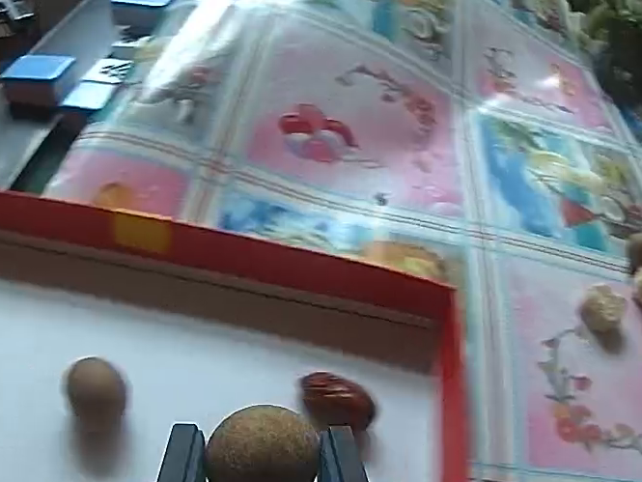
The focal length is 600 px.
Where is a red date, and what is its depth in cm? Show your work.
Position in the image: (338, 399)
Opposite edges: (299, 394), (378, 411)
Size in pixels = sqrt((378 - 299)^2 + (411 - 394)^2) = 81 px
True size ≈ 3.0 cm
Depth = focal length * true size / size in pixels = 600 * 3.0 / 81 = 22.2 cm
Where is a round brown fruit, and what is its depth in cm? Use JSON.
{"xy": [263, 459], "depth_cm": 11.3}
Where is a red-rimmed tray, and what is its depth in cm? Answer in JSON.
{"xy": [168, 244], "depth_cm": 25.0}
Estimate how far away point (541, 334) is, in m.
0.270
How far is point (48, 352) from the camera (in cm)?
22.8
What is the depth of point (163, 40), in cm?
34.6
